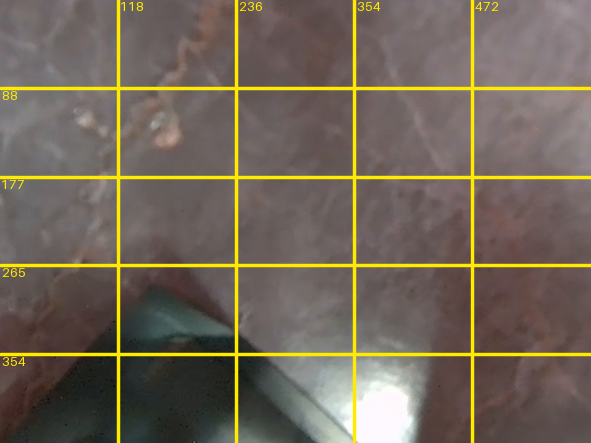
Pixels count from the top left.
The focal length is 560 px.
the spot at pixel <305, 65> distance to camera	68 mm.
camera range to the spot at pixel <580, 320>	68 mm.
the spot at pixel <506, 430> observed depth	78 mm.
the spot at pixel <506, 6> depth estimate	58 mm.
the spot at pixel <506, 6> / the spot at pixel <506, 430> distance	56 mm.
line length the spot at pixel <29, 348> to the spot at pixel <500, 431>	76 mm.
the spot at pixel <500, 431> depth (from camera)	79 mm.
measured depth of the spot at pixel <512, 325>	72 mm.
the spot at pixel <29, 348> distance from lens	101 mm.
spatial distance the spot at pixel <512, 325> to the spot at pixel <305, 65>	42 mm.
